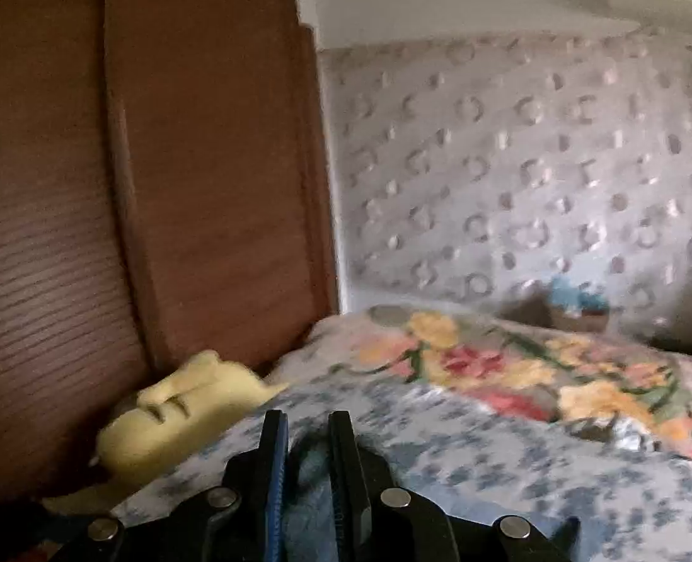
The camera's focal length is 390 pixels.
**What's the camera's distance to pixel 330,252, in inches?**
62.3 in

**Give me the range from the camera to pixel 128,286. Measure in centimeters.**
82.6 cm

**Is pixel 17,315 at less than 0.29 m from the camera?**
no

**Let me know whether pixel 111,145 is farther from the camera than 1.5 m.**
no

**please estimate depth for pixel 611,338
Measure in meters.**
1.315 m

